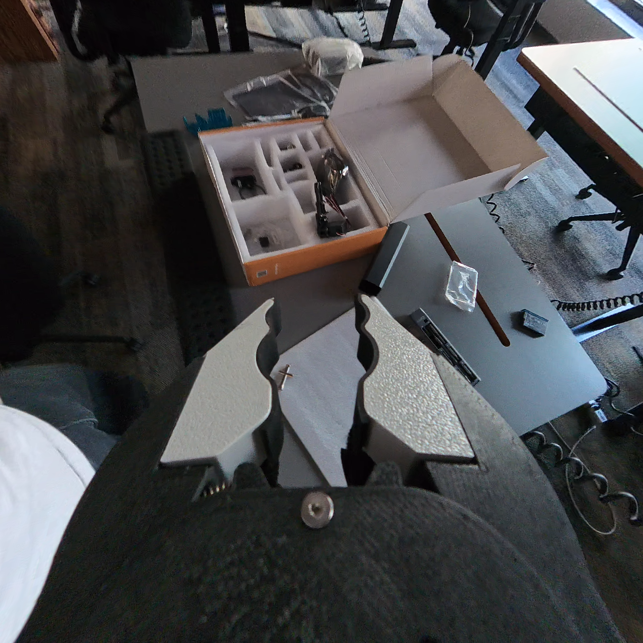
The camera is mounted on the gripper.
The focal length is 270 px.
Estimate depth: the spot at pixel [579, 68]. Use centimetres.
around 108.7 cm
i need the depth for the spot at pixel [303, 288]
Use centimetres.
around 55.2 cm
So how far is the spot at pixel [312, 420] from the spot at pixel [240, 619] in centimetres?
around 43.7 cm
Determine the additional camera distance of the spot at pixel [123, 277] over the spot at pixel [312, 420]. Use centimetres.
around 79.1 cm
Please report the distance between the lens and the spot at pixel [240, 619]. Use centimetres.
around 3.8 cm
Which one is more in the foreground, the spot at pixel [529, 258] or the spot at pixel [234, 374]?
the spot at pixel [234, 374]
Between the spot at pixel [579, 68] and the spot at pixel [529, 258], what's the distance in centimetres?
around 83.6 cm
